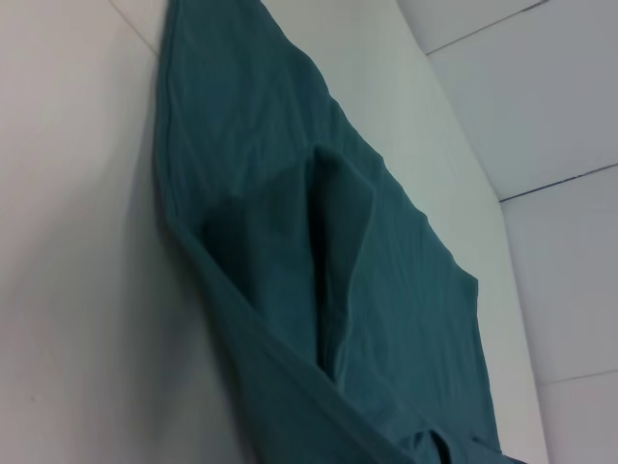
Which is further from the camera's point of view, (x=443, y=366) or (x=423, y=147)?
(x=423, y=147)

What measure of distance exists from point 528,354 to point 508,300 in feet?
0.323

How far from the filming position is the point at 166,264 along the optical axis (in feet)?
0.836

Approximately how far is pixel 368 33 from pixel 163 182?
46.4 centimetres

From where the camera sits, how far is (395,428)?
400 mm

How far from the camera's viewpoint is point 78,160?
23.0cm

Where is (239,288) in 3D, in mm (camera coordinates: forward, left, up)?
(273, 29, -24)

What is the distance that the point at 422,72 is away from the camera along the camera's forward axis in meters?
0.855

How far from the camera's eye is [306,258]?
31.8 centimetres

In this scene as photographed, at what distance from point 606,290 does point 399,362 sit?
64.5 centimetres

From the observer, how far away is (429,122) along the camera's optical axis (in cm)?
80.5

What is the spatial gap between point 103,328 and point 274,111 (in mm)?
213

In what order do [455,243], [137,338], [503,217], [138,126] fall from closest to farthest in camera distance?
[137,338], [138,126], [455,243], [503,217]

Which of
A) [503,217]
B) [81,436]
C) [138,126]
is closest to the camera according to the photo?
[81,436]

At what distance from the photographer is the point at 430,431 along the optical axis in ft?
1.426

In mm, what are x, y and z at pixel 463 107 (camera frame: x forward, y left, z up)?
(983, -266, 214)

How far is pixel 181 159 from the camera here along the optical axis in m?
0.281

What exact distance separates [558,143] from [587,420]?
0.460 metres

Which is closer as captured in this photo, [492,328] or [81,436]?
[81,436]

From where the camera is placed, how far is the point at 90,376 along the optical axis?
20.5 centimetres

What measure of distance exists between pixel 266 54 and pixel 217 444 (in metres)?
0.259

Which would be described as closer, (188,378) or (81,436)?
(81,436)

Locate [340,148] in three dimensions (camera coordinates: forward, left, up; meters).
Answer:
(0.475, -0.030, 0.071)
